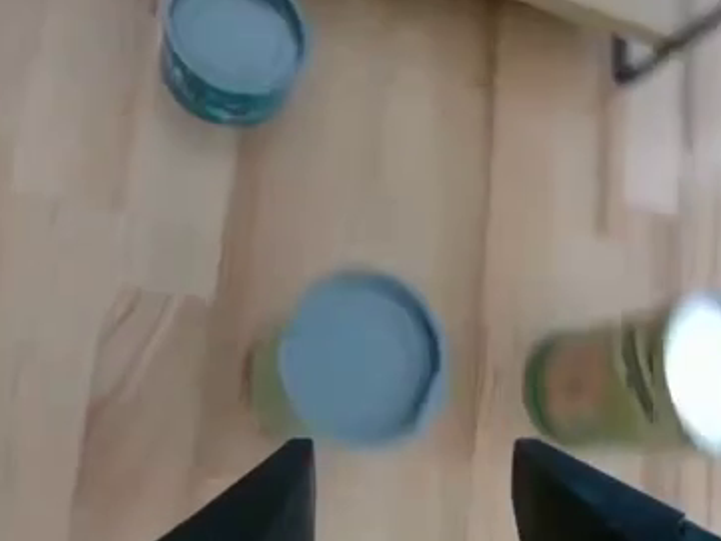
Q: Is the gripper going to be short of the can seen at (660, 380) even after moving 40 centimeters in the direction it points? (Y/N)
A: N
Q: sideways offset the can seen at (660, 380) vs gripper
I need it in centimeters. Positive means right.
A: +11.0
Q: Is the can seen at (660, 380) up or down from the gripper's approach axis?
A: down
